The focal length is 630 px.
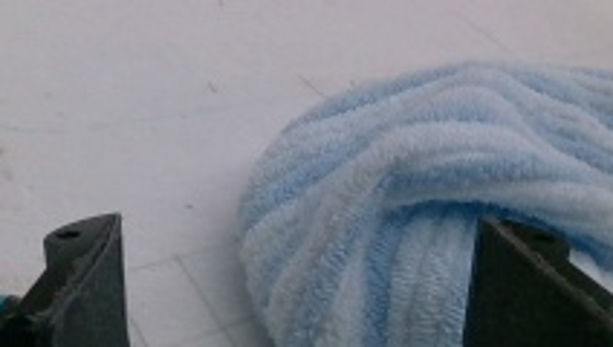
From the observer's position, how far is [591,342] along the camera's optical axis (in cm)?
7.5

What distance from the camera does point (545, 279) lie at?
0.09 m

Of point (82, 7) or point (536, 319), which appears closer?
point (536, 319)

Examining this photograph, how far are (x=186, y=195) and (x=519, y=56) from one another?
0.778 feet

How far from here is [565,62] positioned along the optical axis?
14.46 inches

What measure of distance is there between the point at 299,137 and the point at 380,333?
6.6 centimetres

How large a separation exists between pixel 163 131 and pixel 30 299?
136 millimetres

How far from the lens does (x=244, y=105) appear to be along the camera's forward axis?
0.23 m

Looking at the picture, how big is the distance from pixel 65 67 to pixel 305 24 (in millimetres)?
124

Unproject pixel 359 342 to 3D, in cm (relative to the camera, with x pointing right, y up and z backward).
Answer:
(1.0, -3.2, -11.7)

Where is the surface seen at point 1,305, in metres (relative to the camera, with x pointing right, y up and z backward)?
(-0.038, -0.016, -0.074)

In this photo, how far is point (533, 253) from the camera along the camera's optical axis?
9.0 cm

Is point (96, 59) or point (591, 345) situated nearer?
point (591, 345)

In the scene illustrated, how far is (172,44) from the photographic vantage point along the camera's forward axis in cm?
24.6

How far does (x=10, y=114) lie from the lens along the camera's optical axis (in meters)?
0.18

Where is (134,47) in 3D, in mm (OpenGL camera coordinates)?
(-65, 47, -236)

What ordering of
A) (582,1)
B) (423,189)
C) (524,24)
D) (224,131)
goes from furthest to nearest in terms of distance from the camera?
1. (582,1)
2. (524,24)
3. (224,131)
4. (423,189)

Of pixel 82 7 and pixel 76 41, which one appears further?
pixel 82 7

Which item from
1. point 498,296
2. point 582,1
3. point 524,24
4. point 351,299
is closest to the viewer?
point 498,296

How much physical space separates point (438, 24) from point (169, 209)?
226 millimetres

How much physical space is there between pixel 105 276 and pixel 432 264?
0.230 feet

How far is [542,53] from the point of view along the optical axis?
368mm

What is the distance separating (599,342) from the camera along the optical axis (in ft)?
0.24
